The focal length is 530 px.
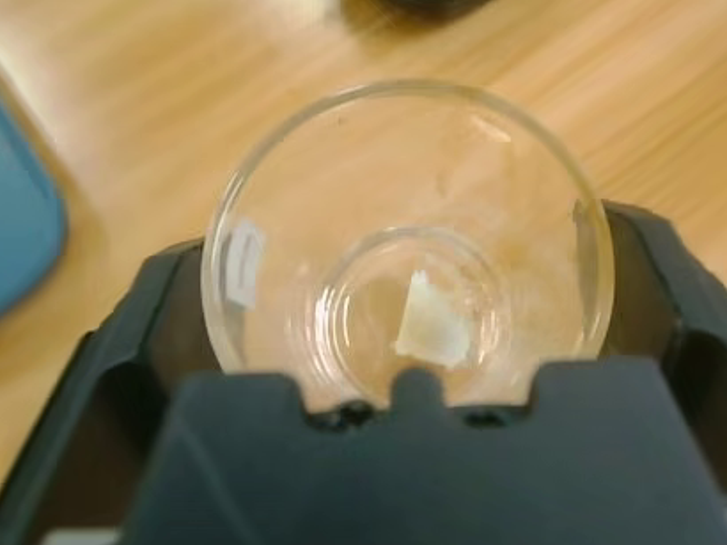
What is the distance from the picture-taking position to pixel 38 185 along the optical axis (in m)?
0.234

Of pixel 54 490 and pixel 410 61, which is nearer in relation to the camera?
pixel 54 490

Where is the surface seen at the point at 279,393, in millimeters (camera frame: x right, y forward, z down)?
(-9, 58, 13)

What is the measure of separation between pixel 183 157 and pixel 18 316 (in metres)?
0.090

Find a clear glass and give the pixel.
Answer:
(406, 247)

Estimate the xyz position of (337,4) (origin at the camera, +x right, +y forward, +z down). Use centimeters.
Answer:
(-1.2, 24.9, -12.7)

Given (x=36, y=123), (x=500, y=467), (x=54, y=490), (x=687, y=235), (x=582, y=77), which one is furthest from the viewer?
(x=36, y=123)

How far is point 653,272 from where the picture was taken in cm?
8.6

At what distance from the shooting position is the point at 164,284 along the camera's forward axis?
0.329ft

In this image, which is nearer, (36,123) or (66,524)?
(66,524)

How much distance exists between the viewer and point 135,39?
255mm

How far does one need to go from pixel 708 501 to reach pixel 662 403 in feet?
0.034

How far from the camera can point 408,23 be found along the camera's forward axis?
24.2 centimetres

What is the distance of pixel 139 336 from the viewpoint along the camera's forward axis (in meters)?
0.089

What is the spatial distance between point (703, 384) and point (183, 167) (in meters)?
0.212

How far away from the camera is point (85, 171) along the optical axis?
0.779 ft

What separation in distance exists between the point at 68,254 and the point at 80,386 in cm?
16.7

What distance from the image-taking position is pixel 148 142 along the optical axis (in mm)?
238
